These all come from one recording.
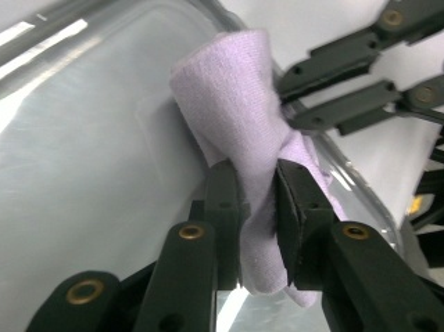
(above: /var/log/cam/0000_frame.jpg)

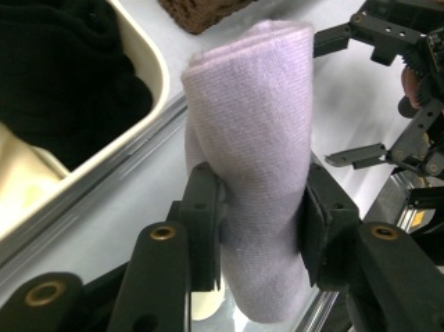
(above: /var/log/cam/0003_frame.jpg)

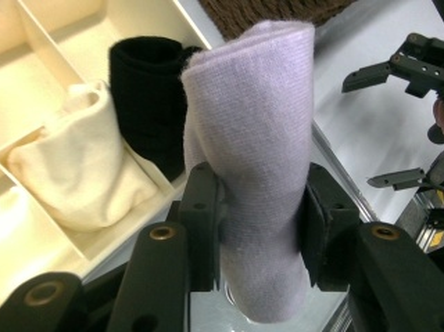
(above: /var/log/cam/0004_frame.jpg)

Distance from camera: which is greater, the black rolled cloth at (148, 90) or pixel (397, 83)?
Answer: Pixel (397, 83).
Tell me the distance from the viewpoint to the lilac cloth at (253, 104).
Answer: Around 0.075 meters.
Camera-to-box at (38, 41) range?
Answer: Around 0.174 meters.
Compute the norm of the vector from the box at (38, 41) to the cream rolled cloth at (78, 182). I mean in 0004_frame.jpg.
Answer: Around 0.091 meters.
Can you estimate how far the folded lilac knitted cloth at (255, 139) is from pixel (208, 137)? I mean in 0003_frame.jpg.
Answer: Around 0.013 meters.
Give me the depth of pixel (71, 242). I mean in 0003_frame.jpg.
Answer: Around 0.172 meters.
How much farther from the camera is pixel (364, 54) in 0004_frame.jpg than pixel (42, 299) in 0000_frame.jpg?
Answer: 0.252 meters.
